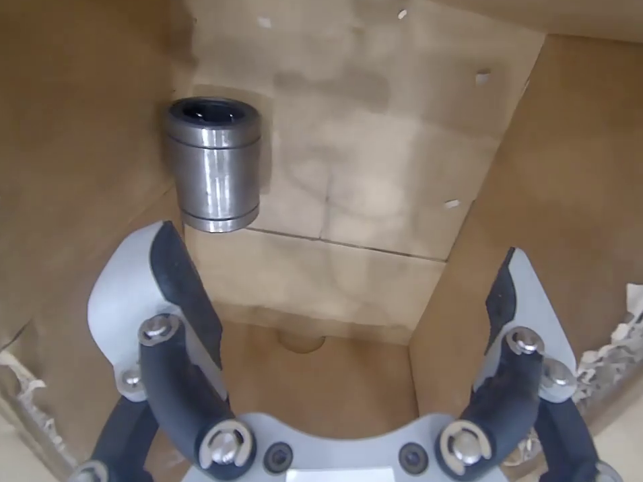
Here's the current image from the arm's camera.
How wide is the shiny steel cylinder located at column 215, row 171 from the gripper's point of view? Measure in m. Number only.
0.051
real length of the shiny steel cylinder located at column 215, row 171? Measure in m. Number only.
0.081
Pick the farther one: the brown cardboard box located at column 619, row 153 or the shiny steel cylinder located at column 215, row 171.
shiny steel cylinder
